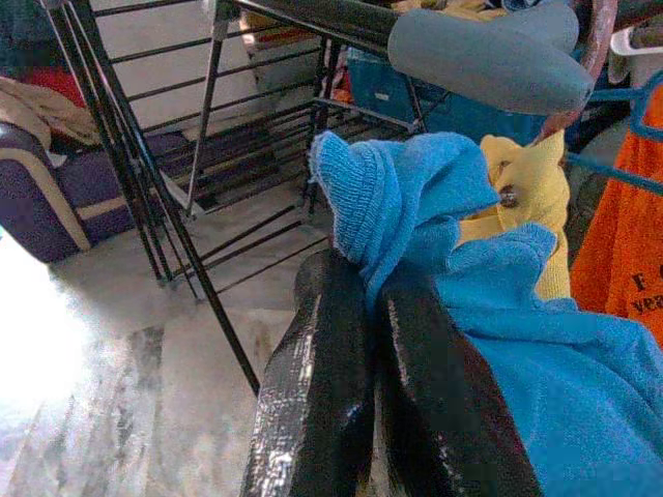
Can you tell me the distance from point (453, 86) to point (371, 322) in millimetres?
110

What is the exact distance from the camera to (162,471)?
0.82 meters

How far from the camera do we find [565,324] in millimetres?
115

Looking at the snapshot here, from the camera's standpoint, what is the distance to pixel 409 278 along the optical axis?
0.08 meters

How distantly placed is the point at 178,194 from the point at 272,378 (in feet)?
2.25

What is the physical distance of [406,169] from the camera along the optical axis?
8.5 cm

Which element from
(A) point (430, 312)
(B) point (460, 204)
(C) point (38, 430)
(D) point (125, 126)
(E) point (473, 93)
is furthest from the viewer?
(C) point (38, 430)

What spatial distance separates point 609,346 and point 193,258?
1.988 ft

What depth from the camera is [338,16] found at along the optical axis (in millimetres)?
185

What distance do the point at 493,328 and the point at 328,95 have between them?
3.382ft

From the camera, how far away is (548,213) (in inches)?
7.82

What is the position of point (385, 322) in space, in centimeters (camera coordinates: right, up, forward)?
(0.9, -1.2, 7.0)

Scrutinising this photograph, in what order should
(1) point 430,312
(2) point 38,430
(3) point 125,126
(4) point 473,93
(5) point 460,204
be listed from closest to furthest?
(1) point 430,312 → (5) point 460,204 → (4) point 473,93 → (3) point 125,126 → (2) point 38,430

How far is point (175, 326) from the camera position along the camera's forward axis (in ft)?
3.71

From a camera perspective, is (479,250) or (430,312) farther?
(479,250)

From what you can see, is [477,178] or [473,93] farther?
[473,93]

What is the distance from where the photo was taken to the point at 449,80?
0.490 feet

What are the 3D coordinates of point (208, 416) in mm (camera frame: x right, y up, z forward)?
(-270, -363, 899)

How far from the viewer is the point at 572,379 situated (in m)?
0.11

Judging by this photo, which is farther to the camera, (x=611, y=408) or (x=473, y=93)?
(x=473, y=93)

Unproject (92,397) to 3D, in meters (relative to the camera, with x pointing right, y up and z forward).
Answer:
(-0.564, -0.348, 0.972)

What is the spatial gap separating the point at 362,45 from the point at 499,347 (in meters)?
0.14

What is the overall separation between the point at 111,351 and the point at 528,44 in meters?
1.19
